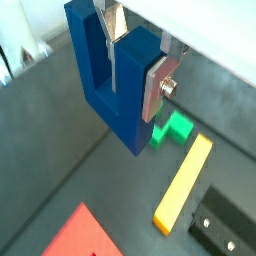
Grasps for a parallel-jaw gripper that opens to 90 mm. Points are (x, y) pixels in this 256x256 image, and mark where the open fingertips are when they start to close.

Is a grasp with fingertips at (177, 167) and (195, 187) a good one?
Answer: Yes

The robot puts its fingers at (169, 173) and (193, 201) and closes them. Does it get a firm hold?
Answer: Yes

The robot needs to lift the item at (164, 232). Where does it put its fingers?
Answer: [[172, 172], [194, 193]]

